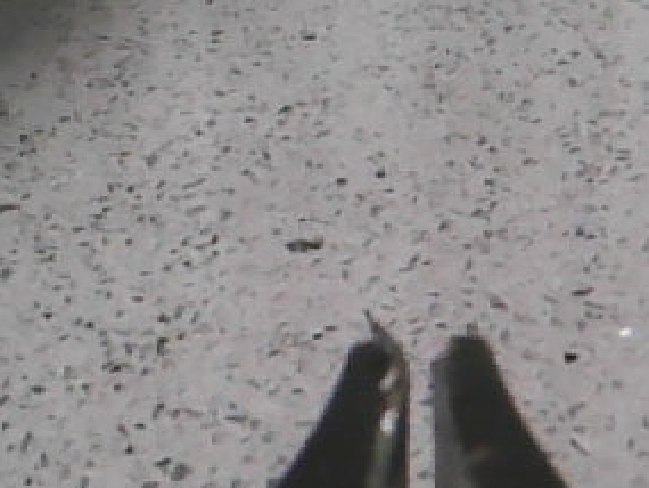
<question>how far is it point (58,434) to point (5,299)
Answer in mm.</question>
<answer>30 mm</answer>
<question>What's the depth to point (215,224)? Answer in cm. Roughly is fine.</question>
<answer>20 cm</answer>
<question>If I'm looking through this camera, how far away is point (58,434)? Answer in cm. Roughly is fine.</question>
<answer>17 cm</answer>
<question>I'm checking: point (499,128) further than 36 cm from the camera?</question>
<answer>no</answer>
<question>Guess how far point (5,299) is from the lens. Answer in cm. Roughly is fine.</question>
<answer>19 cm</answer>
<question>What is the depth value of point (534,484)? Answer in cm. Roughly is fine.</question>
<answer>9 cm</answer>
